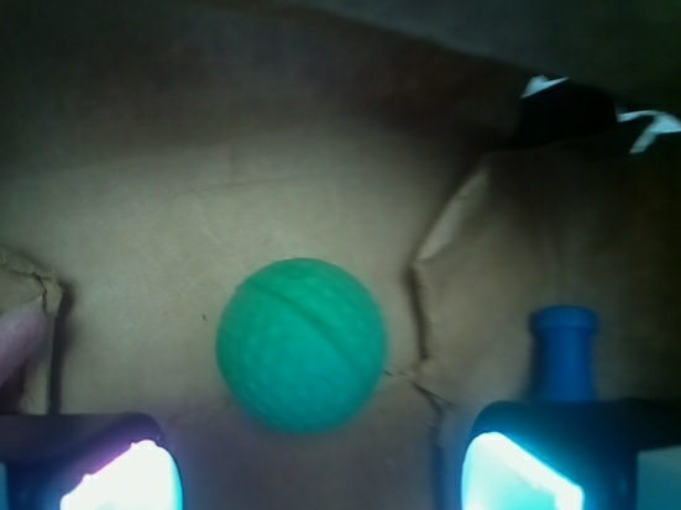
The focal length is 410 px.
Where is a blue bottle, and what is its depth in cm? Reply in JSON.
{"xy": [564, 347], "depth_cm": 12.3}
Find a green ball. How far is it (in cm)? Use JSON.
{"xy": [299, 345], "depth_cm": 8.8}
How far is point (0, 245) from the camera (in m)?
0.106
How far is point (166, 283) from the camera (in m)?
0.115
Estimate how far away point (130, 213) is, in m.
0.115
